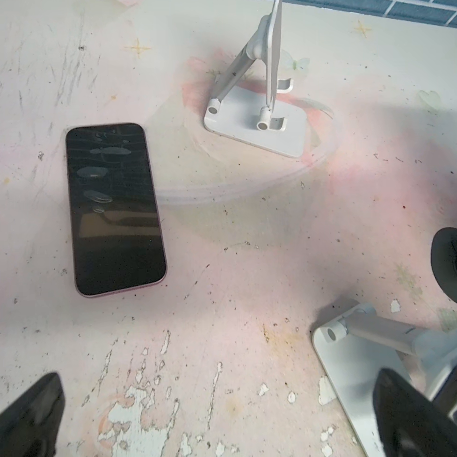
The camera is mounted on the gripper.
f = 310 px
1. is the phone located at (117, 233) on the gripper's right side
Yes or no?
no
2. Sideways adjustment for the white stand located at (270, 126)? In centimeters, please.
5.8 centimeters right
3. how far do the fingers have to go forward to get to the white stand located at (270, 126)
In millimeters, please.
roughly 249 millimeters
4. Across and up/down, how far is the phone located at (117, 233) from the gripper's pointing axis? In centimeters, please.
8.0 centimeters left, 5.3 centimeters down
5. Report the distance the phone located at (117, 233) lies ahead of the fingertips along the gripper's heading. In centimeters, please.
roughly 16.5 centimeters
